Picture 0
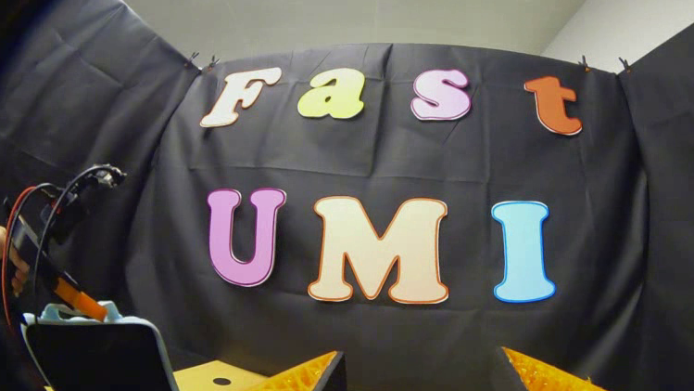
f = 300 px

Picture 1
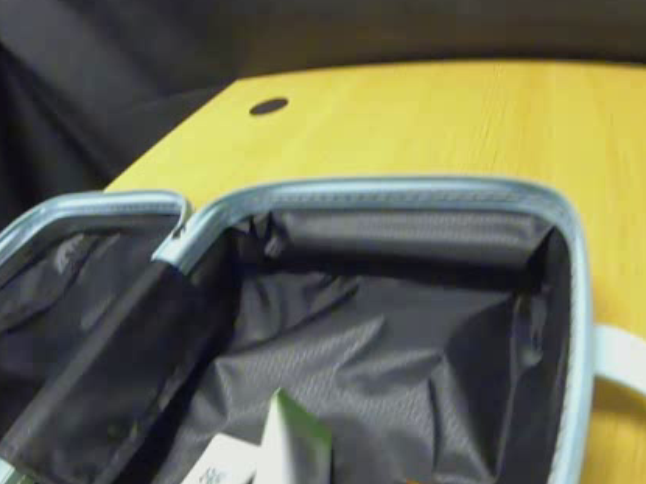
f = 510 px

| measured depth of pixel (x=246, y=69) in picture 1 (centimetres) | 72 |
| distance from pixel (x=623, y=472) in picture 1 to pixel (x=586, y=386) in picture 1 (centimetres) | 8 |
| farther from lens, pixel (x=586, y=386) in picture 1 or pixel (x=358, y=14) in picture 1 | pixel (x=358, y=14) in picture 1 |
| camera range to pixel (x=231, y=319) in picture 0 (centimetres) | 77 |
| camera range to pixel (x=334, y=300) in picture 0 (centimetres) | 72 |
